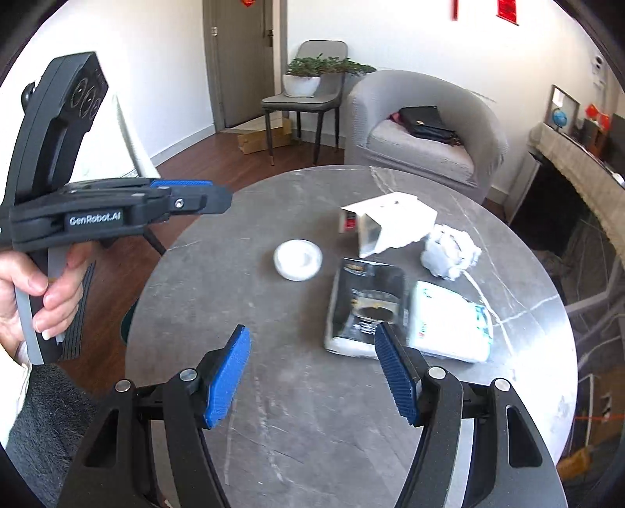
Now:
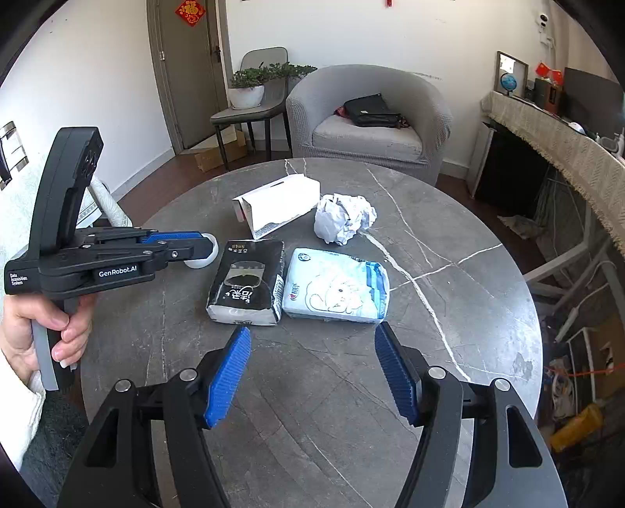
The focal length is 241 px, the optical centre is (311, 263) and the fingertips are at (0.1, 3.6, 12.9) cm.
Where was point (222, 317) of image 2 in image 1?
[345, 350]
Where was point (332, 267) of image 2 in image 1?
[451, 306]
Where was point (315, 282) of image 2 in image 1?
[439, 321]
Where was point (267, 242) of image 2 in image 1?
[385, 268]
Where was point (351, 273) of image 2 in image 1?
[465, 314]
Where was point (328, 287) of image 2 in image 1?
[449, 327]
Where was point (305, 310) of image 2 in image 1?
[430, 349]
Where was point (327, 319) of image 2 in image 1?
[443, 357]
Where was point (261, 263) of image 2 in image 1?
[393, 296]
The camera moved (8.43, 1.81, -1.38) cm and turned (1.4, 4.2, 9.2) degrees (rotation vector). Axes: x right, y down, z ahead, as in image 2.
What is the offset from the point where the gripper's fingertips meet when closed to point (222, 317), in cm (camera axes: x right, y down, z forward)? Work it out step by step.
Same point in image 1: (345, 350)
Lens distortion: too large to triangulate
Depth by eye: about 16.3 cm
Right of the camera: about -6.5 cm
Down from the camera: about 4.0 cm
From the fingertips = (right, down, depth) - fingertips = (-6.5, 4.0, 16.3) - (0.1, 3.6, 12.9) = (-6.6, 0.4, 3.4) cm
If I closed now, would that point be between the fingertips? no
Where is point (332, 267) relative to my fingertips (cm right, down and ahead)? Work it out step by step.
Same point in image 1: (451, 306)
Lens distortion: too large to triangulate
Depth by eye: about 17.9 cm
Right of the camera = (x - centre x) * depth / focal length = (332 - 311) * 17.9 / 241 = 1.6 cm
Down from the camera = (y - centre y) * depth / focal length = (267 - 263) * 17.9 / 241 = 0.3 cm
From the fingertips = (right, down, depth) - fingertips = (1.6, 0.3, 17.9) - (0.1, 3.6, 12.9) = (1.5, -3.3, 5.0) cm
If I closed now, would that point be between the fingertips? no
